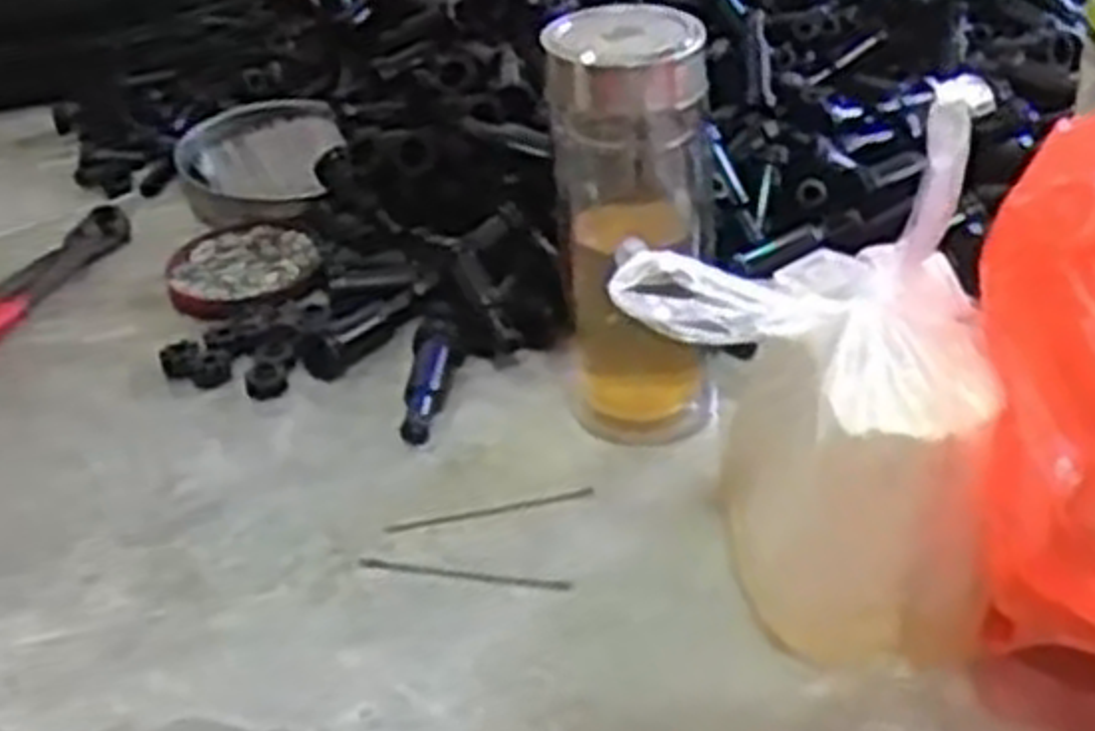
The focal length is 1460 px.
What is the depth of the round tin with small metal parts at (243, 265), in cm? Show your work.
Endpoints: (166, 290), (316, 243)
Physical span ≈ 8.3 cm
Apparent span = √((316 − 166)² + (290 − 243)²) = 157 px
Depth = focal length × physical span ÷ apparent span = 1460 × 8.3 ÷ 157 = 77.2 cm
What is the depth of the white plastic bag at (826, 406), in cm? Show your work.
Endpoints: (939, 84), (954, 661)
Physical span ≈ 20.2 cm
Apparent span = √((954 − 939)² + (661 − 84)²) = 577 px
Depth = focal length × physical span ÷ apparent span = 1460 × 20.2 ÷ 577 = 51.1 cm
